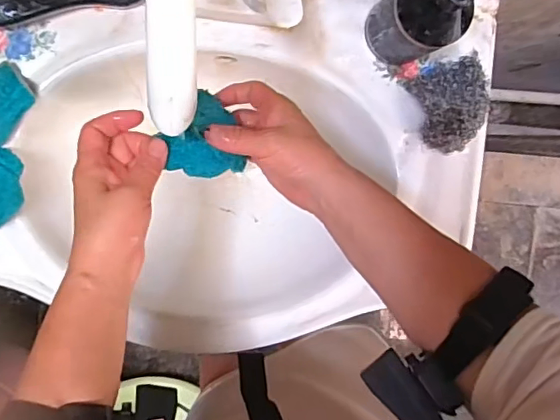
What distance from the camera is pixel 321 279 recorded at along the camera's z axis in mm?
608

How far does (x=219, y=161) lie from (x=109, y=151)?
0.284ft

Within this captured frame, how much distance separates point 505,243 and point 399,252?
110.5 cm

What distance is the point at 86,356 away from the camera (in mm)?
344

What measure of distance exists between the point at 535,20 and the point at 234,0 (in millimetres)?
411

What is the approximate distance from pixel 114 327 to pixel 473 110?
0.381 meters

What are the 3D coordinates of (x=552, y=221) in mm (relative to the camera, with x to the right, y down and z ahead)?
(724, 27, 1418)

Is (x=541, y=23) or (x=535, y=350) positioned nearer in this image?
(x=535, y=350)

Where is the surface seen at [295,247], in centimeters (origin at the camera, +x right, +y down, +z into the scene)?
(1.9, 4.3, 63.4)

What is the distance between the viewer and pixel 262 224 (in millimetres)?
653

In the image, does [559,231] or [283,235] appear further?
[559,231]

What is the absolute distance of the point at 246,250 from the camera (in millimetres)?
636

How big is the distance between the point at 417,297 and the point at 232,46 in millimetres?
310

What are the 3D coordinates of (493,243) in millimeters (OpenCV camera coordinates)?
(535, 82, 1343)

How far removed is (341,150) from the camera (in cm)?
59.3

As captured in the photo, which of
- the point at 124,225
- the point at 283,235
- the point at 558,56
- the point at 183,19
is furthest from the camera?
the point at 558,56

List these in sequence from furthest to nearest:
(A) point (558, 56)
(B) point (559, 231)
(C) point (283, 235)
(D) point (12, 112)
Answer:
(B) point (559, 231)
(A) point (558, 56)
(C) point (283, 235)
(D) point (12, 112)

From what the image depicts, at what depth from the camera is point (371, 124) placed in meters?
0.566

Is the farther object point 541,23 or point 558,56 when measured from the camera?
point 558,56

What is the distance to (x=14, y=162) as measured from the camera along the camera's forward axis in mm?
503

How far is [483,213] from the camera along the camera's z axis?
135.5 centimetres

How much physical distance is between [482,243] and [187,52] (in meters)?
1.243

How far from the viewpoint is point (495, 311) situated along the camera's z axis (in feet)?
1.105
